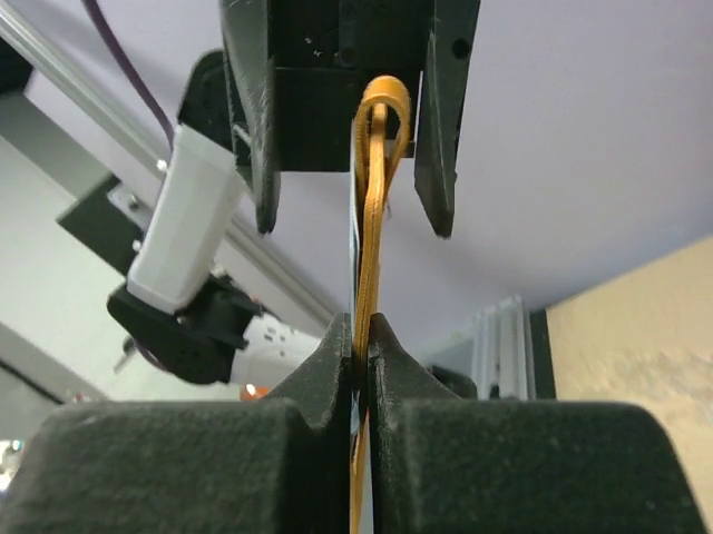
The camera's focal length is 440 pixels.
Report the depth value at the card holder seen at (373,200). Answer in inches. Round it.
Approx. 4 inches.
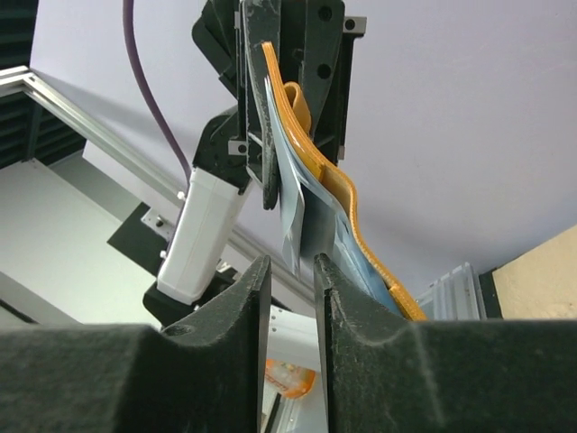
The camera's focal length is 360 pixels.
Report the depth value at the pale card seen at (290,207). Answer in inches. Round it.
Approx. 6 inches.
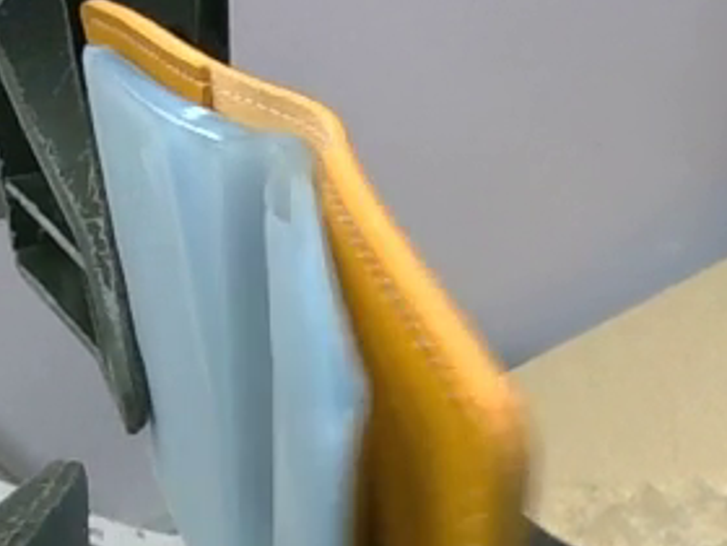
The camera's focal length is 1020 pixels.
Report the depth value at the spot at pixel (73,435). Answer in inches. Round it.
Approx. 31 inches.
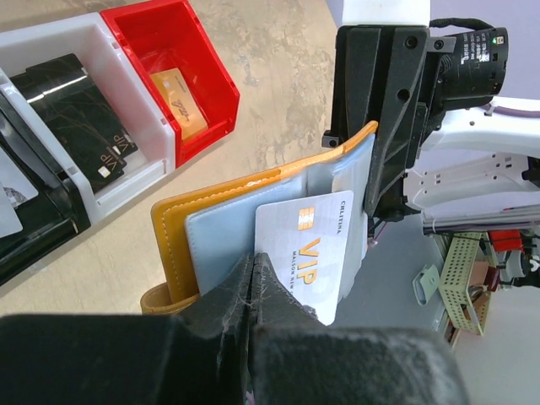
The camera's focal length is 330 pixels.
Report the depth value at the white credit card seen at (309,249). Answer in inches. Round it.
Approx. 6 inches.
